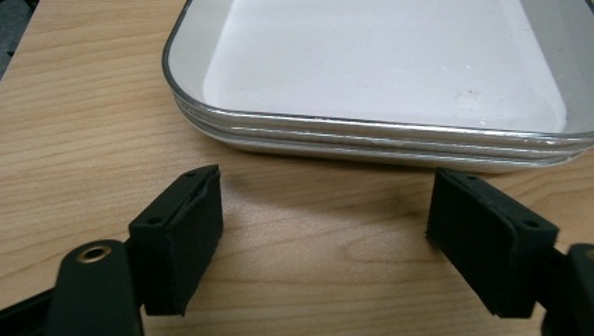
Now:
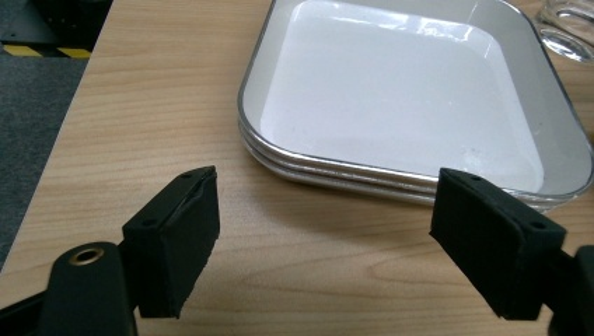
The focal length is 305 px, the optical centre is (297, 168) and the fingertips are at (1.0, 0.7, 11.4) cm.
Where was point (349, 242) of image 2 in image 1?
[317, 219]
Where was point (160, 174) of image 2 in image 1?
[94, 156]
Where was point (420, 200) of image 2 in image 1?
[405, 160]
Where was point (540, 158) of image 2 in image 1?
[560, 96]
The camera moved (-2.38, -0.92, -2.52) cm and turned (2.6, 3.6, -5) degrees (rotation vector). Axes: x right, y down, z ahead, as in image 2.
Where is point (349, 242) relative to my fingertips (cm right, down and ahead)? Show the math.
Same point in image 1: (317, 219)
Lens distortion: small
Corrected for the turn = (317, 219) rotated by (-2.6, -3.6, 5) degrees = (293, 234)
Disparity in x = 293 - 349 = -56 px
Pixels from centre = 293 - 297 = -4 px
Depth = (focal length · move right - pixels from centre · move ahead) / disparity = (305 · (-2.38) - (-4) · (-2.52)) / (-56) = (-725.9 - 10.08) / (-56) = -735.98 / (-56) = 13.1 cm
Right of the camera = (x - centre x) · depth / focal length = (349 - 297) · 13.1 / 305 = 2.2 cm
Down from the camera = (y - centre y) · depth / focal length = (242 - 168) · 13.1 / 305 = 3.2 cm
Offset = (right, down, depth) - fingertips = (2.2, 3.2, 13.1) - (1.0, 0.7, 11.4) = (1.2, 2.5, 1.7) cm
Between the fingers? no
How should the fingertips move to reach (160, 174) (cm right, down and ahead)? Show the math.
Same point in image 1: (94, 156)
Lens distortion: small
Corrected for the turn = (94, 156) rotated by (-2.6, -3.6, 5) degrees = (67, 150)
Disparity in x = 67 - 160 = -93 px
Pixels from centre = 67 - 297 = -230 px
Depth = (focal length · move right - pixels from centre · move ahead) / disparity = (305 · (-2.38) - (-230) · (-2.52)) / (-93) = (-725.9 - 579.6) / (-93) = -1305.5 / (-93) = 14.0 cm
Right of the camera = (x - centre x) · depth / focal length = (160 - 297) · 14.0 / 305 = -6.3 cm
Down from the camera = (y - centre y) · depth / focal length = (174 - 168) · 14.0 / 305 = 0.3 cm
Offset = (right, down, depth) - fingertips = (-6.3, 0.3, 14.0) - (1.0, 0.7, 11.4) = (-7.3, -0.4, 2.6) cm
Between the fingers? no
